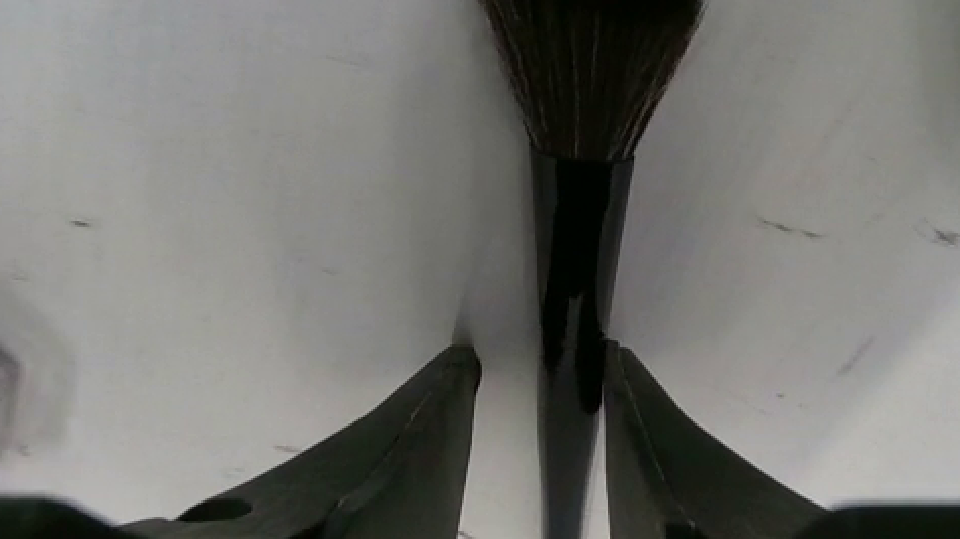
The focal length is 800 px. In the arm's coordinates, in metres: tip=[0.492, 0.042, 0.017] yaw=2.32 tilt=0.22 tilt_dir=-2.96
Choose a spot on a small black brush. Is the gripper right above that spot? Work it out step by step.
Small black brush: pixel (594, 11)
Going straight down, the gripper lands at: (536, 355)
Gap right in the picture ≈ 0.009 m
Gap up in the picture ≈ 0.068 m
Picture right, in the arm's axes = (cos(yaw), sin(yaw)) = (cos(2.32), sin(2.32)) = (-0.681, 0.732)
Picture up, in the arm's axes = (-sin(yaw), cos(yaw)) = (-0.732, -0.681)
Move = gap right · picture right + gap up · picture up = 0.009 · (-0.681, 0.732) + 0.068 · (-0.732, -0.681) = (-0.056, -0.040) m
Target = tip + move = (0.492, 0.042) + (-0.056, -0.040) = (0.436, 0.002) m
Length of the move = √((-0.056)² + (-0.040)²) = 0.069 m
Lined up (within 0.02 m)? 0.069 ≥ 0.02, so no
